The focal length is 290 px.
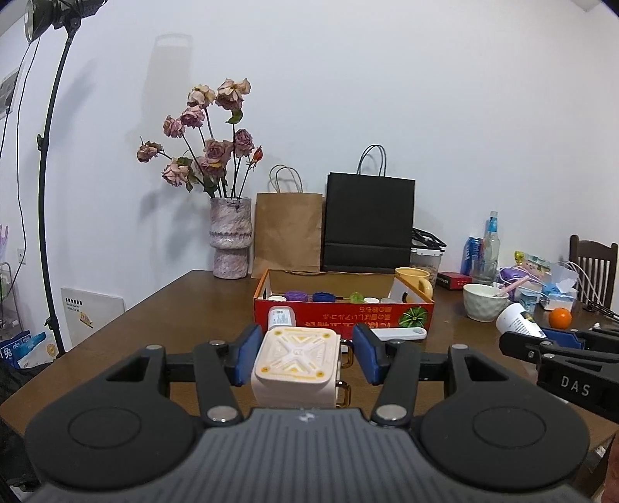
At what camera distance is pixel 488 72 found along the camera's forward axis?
2.574 feet

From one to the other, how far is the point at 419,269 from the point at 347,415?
0.84m

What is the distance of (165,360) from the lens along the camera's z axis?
88mm

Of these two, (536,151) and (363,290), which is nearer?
(363,290)

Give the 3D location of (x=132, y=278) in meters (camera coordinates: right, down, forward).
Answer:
(-0.688, 0.078, 0.981)

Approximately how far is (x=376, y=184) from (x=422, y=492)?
81.2 cm

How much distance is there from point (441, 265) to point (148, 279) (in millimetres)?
1076

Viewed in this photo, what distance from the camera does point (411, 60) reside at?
801mm

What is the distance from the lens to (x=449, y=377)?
82mm

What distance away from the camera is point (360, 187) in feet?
2.60

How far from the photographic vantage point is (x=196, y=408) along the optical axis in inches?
11.33

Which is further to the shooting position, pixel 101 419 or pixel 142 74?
pixel 142 74

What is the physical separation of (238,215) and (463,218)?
74.7 cm

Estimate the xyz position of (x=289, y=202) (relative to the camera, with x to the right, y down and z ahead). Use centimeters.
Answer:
(-5.5, -16.7, 85.9)

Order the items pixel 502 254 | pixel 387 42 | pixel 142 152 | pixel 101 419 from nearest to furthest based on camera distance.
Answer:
pixel 101 419, pixel 142 152, pixel 387 42, pixel 502 254

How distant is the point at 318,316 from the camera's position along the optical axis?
491 millimetres

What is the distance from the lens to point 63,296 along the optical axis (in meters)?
1.00

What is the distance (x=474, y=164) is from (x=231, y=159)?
2.687 feet

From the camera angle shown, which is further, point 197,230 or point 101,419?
point 197,230

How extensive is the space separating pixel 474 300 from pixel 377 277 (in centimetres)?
25.2

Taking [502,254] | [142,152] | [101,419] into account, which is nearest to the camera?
[101,419]

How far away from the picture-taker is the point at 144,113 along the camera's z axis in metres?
0.86

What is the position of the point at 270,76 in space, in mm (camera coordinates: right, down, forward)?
(-127, -610, 832)
